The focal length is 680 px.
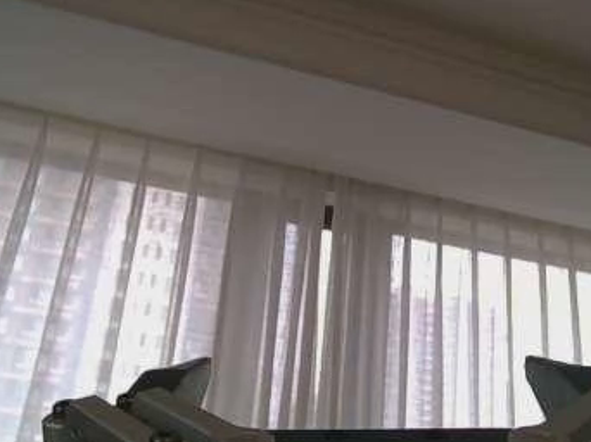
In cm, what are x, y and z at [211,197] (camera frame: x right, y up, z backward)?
(-31.6, 9.0, -261.7)

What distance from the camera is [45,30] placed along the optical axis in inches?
72.65

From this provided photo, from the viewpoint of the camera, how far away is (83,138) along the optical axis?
253.6 centimetres

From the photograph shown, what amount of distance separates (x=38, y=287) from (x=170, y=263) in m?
0.443

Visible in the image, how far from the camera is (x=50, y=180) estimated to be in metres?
2.455

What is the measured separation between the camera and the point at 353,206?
9.220ft

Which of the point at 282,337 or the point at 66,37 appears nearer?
the point at 66,37

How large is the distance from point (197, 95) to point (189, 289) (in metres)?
0.736

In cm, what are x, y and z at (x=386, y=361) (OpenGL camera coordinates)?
(35.3, -54.5, -263.8)

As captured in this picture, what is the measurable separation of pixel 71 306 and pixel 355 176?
1.106 metres

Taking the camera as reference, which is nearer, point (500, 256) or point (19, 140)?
point (19, 140)

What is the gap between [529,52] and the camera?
81.54 inches

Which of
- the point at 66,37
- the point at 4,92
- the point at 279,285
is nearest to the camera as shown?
the point at 66,37

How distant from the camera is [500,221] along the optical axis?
2996 millimetres

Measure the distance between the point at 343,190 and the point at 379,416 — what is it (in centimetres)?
91.0

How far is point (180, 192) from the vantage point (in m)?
2.584

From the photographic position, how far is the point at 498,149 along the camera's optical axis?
218.9 centimetres

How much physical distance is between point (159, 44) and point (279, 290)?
109.5 cm

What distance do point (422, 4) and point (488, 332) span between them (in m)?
1.464

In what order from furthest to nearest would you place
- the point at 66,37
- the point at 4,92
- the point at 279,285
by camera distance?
the point at 279,285, the point at 4,92, the point at 66,37

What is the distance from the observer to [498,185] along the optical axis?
2486 millimetres

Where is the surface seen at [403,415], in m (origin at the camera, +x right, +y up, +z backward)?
(0.409, -0.735, -2.571)

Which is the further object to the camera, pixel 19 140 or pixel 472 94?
pixel 19 140
